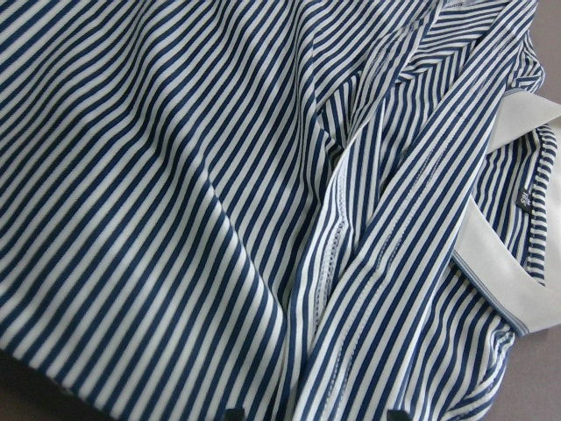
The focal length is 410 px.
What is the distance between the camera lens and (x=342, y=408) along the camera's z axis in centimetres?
17.4

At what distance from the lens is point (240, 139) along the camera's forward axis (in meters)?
0.22

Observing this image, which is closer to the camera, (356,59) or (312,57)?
(312,57)

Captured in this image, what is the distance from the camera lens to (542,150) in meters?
0.28

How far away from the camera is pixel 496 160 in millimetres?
282

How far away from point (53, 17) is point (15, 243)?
4.91 inches

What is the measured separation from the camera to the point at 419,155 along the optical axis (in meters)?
0.25

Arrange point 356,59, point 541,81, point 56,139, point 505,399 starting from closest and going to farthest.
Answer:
point 56,139
point 505,399
point 356,59
point 541,81

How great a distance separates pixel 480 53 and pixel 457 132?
98 millimetres

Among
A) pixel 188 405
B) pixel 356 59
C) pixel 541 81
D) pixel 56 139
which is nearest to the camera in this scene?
pixel 188 405

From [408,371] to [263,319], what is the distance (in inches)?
2.88

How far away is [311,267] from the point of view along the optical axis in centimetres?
19.4

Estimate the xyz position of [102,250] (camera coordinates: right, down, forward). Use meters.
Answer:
(-0.074, 0.017, 0.167)

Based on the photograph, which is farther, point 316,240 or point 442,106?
point 442,106

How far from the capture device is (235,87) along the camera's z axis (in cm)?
23.0

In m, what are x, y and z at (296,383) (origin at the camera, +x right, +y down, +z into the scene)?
(0.006, 0.074, 0.171)

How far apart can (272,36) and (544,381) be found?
254 millimetres

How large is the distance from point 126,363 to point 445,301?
160 millimetres

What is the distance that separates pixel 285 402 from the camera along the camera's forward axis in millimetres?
168

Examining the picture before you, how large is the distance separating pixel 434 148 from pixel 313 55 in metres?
0.10

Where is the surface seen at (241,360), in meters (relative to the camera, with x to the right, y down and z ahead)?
(-0.017, 0.064, 0.172)

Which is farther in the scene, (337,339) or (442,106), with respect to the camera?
(442,106)

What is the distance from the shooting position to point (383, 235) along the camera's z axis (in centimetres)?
22.1
